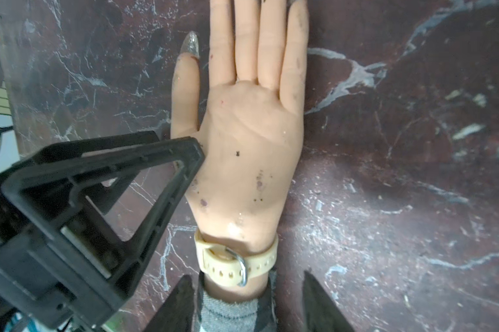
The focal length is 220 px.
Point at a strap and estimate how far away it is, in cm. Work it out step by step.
Position in the image: (221, 263)
Opposite edges: (197, 256), (274, 262)
Apparent span = √((274 - 197)² + (262 - 256)²) = 77 px
Real span ≈ 4.9 cm
Distance = focal length · real span / apparent span = 220 · 4.9 / 77 = 14.0 cm
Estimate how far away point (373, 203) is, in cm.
13.2
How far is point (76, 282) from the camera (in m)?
0.088
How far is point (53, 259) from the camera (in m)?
0.083
